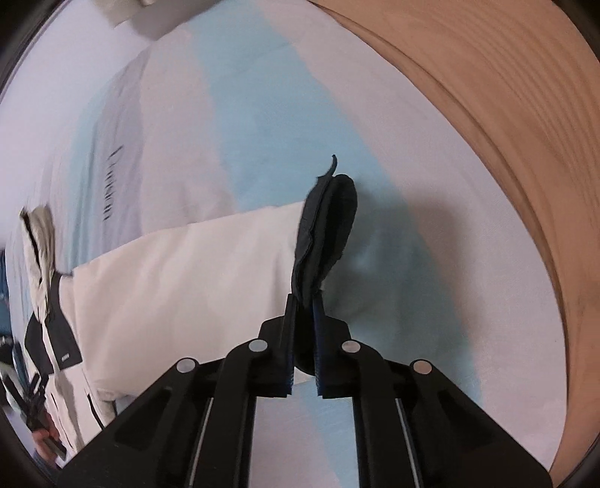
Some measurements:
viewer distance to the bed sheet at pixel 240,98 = 25.4 centimetres
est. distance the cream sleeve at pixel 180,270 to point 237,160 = 13.2 centimetres
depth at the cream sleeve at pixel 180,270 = 20.4 centimetres
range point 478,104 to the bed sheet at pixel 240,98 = 28.2 centimetres
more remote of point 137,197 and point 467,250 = point 137,197
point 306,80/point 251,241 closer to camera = point 251,241
